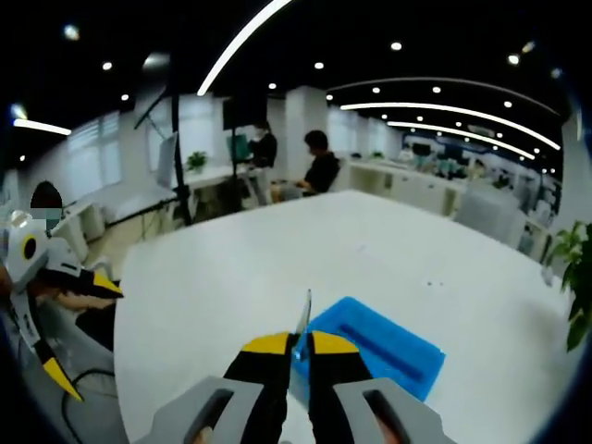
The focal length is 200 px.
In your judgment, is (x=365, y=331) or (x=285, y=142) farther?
(x=285, y=142)

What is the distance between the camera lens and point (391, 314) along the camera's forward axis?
290mm

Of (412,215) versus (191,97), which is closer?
(412,215)

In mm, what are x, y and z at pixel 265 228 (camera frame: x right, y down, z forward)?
(-109, -26, 619)

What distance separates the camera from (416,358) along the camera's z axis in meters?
0.181

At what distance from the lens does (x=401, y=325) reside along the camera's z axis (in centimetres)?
26.5

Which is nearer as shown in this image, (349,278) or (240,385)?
(240,385)

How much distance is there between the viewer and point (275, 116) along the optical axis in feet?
12.971

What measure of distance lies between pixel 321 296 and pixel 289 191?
6.300 ft

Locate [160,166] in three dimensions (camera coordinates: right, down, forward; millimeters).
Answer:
(-664, -332, 720)

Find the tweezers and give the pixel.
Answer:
(302, 319)

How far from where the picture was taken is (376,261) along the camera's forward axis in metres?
0.440

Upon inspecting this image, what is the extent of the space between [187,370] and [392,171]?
2.841 m

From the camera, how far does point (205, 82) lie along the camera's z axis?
247.7cm

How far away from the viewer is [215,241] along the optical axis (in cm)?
53.5

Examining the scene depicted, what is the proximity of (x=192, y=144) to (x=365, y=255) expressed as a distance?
4182 mm

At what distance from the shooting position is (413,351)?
18.5cm

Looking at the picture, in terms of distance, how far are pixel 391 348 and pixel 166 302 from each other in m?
0.398
